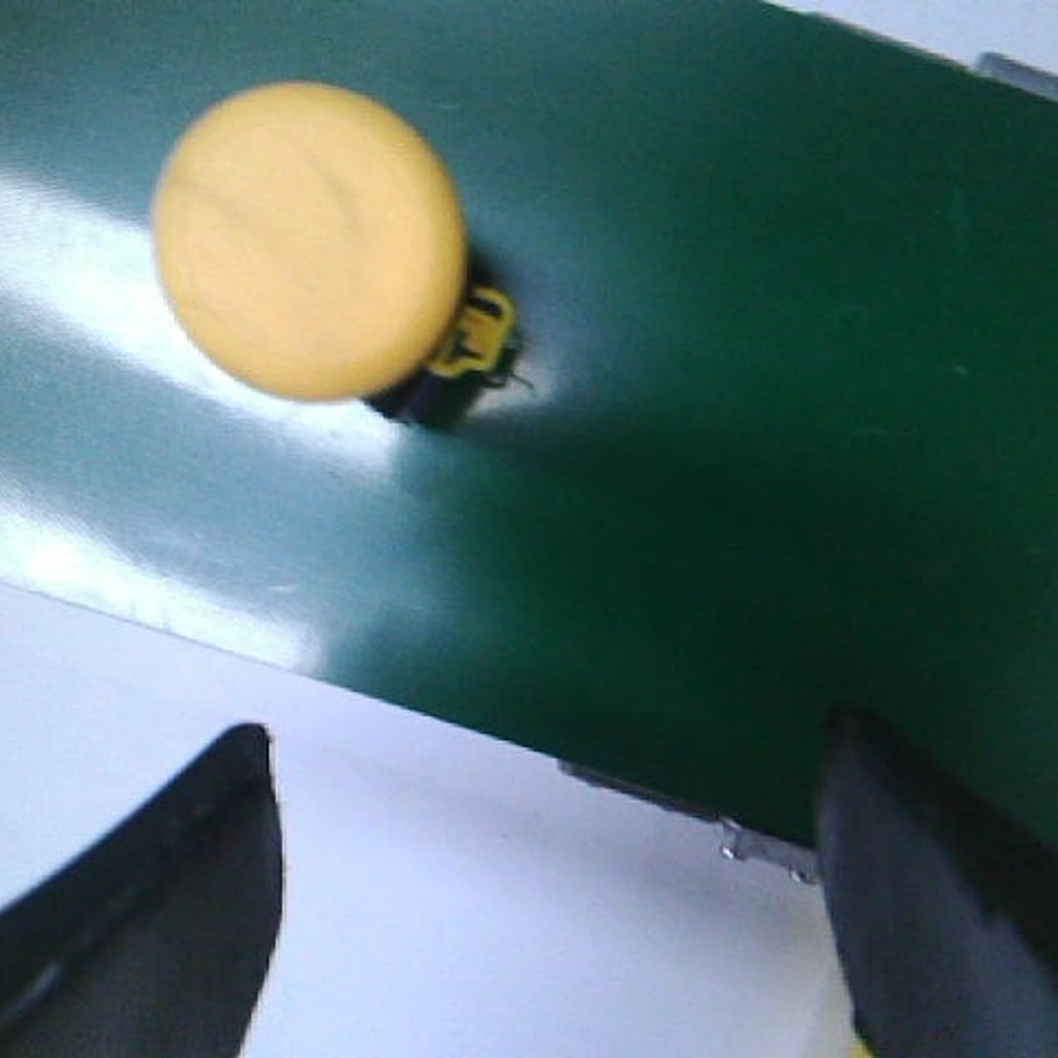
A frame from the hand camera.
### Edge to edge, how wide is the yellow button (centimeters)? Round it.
4

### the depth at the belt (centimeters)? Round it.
21

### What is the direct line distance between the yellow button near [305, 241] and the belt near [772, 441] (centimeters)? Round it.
10

